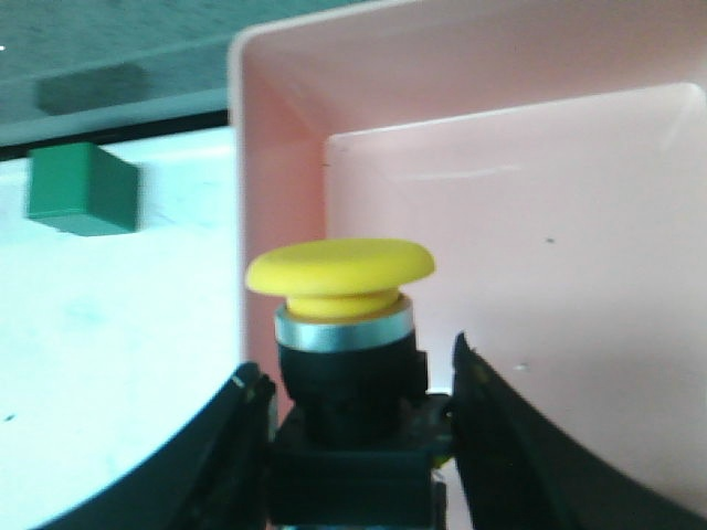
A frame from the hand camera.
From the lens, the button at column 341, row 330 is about 9.3 cm away.
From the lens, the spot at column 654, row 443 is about 26.6 cm away.
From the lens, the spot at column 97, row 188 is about 35.1 cm away.
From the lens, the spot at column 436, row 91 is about 29.8 cm away.
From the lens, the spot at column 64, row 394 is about 37.0 cm away.
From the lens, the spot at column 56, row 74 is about 30.4 cm away.
